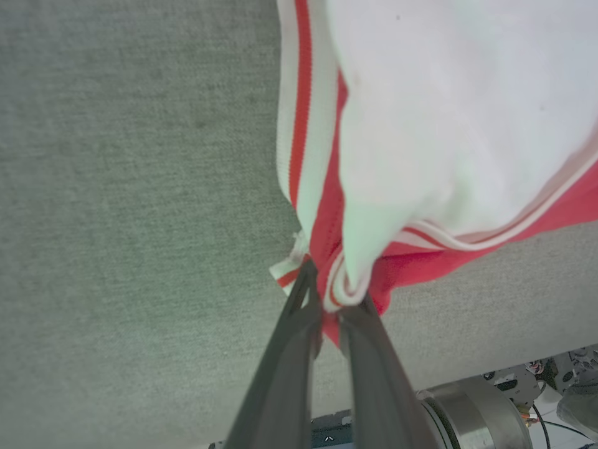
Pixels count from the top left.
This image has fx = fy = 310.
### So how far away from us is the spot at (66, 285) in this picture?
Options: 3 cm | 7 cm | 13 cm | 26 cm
13 cm

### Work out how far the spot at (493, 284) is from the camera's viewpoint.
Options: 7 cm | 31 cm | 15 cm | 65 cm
15 cm

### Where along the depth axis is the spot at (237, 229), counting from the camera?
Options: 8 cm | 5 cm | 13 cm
13 cm

